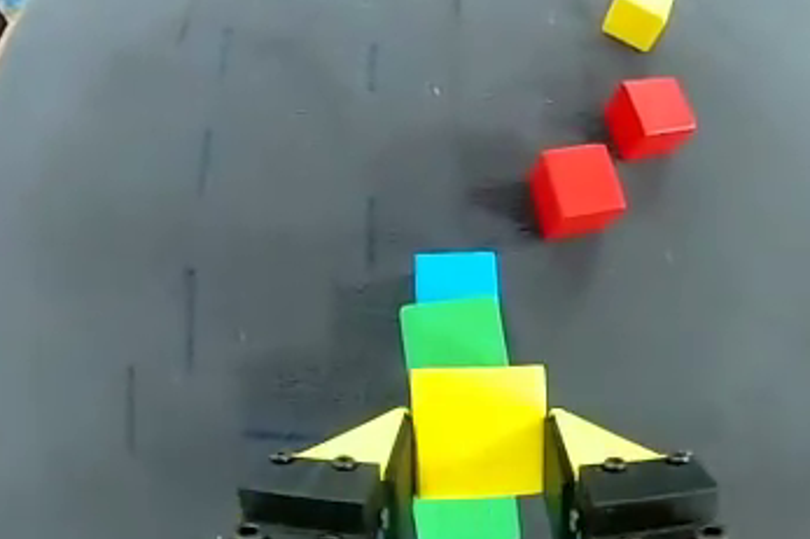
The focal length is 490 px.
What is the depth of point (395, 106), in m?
0.235
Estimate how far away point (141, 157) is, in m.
0.210
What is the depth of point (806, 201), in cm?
25.1
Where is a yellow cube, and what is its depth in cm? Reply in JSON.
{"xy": [479, 416], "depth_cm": 10.6}
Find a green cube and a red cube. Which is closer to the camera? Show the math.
Green cube: pixel (447, 334), depth ~ 14.5 cm
Red cube: pixel (650, 115), depth ~ 21.6 cm
Comparison: 14.5 < 21.6
Closer: green cube
